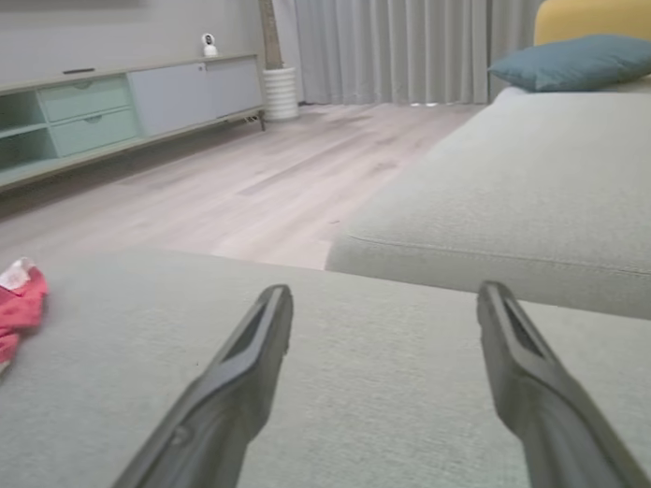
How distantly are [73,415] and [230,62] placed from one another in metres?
2.937

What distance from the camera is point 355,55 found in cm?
388.1

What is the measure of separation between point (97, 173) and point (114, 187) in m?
0.368

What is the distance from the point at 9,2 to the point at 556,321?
267.9cm

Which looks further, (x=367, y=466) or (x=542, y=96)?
(x=542, y=96)

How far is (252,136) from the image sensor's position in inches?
122.87

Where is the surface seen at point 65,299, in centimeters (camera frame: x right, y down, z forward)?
(-23.3, 5.1, 44.1)

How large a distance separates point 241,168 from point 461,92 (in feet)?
6.758

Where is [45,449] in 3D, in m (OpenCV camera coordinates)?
(-0.150, 0.111, 0.258)

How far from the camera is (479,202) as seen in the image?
56.9 cm

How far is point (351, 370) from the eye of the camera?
0.909 feet

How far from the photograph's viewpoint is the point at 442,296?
0.364m

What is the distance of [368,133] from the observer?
2.824 metres

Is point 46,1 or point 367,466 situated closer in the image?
point 367,466

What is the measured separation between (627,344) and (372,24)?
389.6 centimetres

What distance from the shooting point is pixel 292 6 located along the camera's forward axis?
3966 mm

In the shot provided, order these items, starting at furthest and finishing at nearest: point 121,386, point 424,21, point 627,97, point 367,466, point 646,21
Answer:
point 424,21
point 646,21
point 627,97
point 121,386
point 367,466

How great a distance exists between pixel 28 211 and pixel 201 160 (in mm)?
858

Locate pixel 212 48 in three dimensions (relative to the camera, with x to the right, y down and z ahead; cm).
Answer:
(-72.4, -127.5, 314.2)

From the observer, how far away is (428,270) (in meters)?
0.528

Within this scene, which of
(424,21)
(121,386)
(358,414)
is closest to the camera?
(358,414)

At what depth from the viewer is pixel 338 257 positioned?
23.79 inches

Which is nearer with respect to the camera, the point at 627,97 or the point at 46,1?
the point at 627,97
